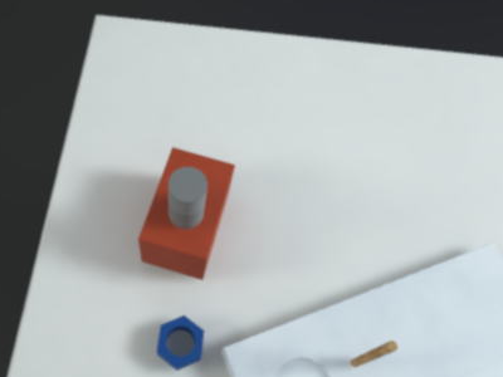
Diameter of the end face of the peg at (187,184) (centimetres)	2.0
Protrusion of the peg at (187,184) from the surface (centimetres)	3.9
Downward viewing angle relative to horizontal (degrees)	63
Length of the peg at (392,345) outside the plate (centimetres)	5.9
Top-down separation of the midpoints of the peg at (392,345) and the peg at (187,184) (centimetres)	12.6
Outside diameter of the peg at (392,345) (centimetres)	0.5
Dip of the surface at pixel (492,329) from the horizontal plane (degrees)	0
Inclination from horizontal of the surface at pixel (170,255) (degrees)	90
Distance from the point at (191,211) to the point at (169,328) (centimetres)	7.5
